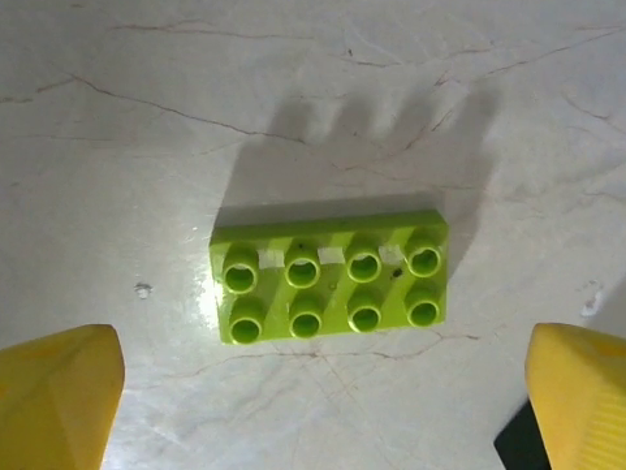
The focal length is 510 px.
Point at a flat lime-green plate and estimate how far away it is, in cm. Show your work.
Location: (329, 276)
Opposite edges: (326, 218), (338, 334)
Span in the image = sqrt((338 - 326)**2 + (334 - 218)**2) = 117 px
Real span ~ 3.3 cm
Depth = focal length * real span / span in the image = 510 * 3.3 / 117 = 14.4 cm
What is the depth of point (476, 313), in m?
0.156
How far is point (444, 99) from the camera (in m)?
0.135
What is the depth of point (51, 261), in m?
0.139
